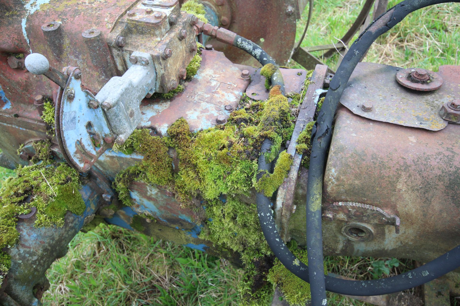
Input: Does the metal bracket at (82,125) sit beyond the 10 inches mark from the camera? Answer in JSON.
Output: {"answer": true}
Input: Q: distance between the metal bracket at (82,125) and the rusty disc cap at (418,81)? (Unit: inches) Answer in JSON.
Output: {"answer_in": 24.9}
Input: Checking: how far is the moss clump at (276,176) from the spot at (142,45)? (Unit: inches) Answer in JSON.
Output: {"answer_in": 15.1}
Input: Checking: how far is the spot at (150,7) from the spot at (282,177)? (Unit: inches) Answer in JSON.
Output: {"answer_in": 18.4}
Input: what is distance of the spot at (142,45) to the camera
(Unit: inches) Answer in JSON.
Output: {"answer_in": 37.2}
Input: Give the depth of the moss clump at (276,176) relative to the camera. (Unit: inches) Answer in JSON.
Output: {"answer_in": 33.5}
